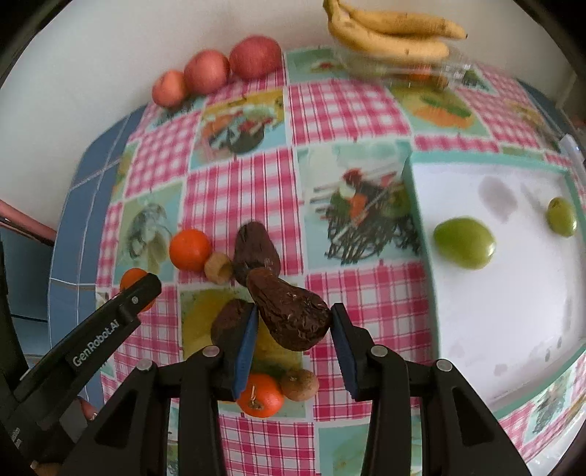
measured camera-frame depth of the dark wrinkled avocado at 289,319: 9.9cm
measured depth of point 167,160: 24.5cm
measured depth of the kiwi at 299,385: 13.6cm
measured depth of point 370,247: 17.2cm
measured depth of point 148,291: 14.1cm
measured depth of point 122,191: 25.8cm
